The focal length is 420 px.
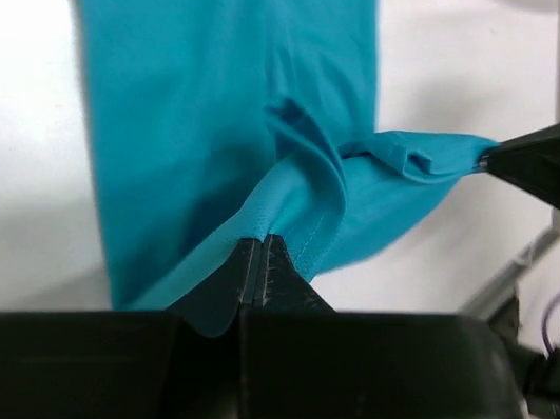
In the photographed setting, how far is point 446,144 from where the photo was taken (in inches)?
10.50

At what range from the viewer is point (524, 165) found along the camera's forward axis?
0.264 metres

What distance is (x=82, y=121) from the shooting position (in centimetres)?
19.4

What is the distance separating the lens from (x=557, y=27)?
0.535 meters

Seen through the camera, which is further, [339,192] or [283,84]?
[283,84]

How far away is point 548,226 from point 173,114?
2.059ft

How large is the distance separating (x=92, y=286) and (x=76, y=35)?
0.122 metres

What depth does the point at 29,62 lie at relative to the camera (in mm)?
176

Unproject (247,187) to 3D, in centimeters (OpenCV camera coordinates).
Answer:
(-2.0, -1.4, 26.0)

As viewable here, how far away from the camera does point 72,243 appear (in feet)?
0.658

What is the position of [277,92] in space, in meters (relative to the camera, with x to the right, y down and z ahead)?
(-0.001, -0.075, 0.263)

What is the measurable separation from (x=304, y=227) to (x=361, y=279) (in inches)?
6.81

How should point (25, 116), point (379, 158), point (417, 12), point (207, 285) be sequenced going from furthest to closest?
point (417, 12) → point (379, 158) → point (25, 116) → point (207, 285)

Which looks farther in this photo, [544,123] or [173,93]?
[544,123]

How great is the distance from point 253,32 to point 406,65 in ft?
0.518

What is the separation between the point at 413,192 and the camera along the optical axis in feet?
0.877

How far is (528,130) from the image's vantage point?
52.6cm

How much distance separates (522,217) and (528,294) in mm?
134

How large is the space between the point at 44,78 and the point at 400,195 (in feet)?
0.674

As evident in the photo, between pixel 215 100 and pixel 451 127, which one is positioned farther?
pixel 451 127

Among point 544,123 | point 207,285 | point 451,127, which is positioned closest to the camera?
point 207,285

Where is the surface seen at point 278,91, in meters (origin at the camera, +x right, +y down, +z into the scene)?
(-0.001, -0.076, 0.264)

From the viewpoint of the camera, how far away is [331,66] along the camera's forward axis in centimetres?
28.9
